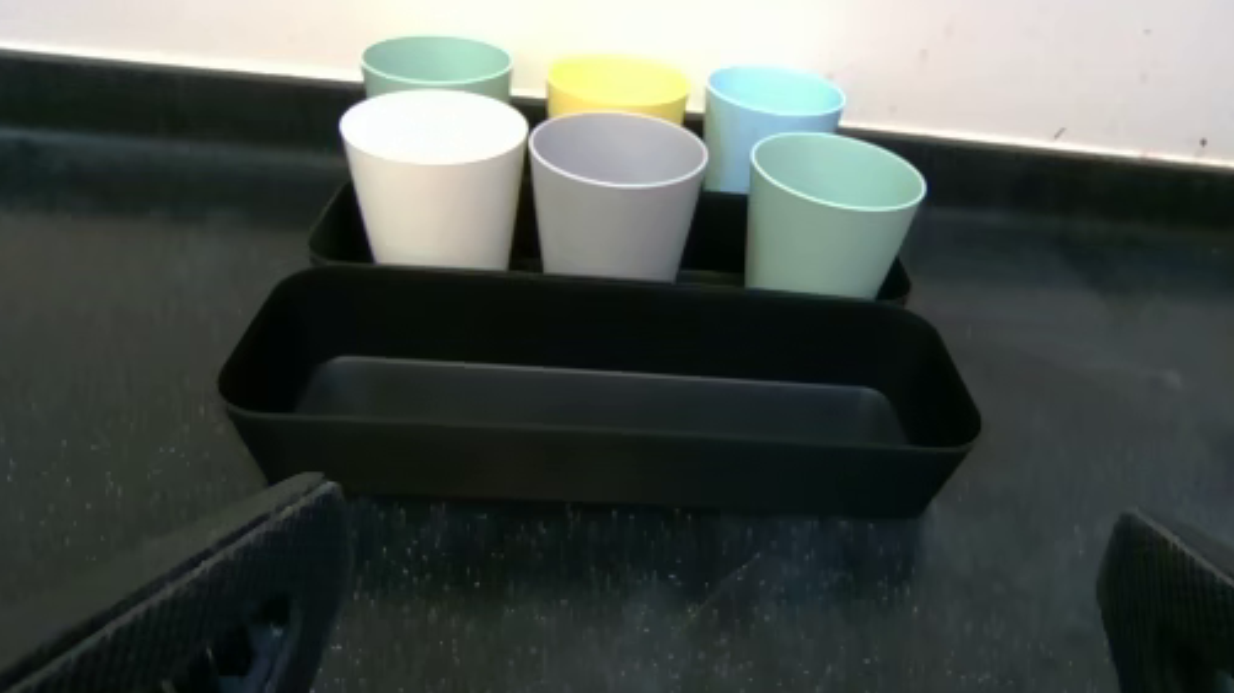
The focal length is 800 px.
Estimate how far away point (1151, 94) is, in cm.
50.0
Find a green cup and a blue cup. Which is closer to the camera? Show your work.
Green cup: pixel (812, 246), depth: about 32.9 cm
Blue cup: pixel (753, 114), depth: about 39.5 cm
Comparison: 32.9 < 39.5
Answer: green cup
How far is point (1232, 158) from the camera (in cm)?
52.7
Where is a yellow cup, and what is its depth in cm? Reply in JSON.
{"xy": [642, 84], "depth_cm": 42.5}
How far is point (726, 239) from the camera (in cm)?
40.6
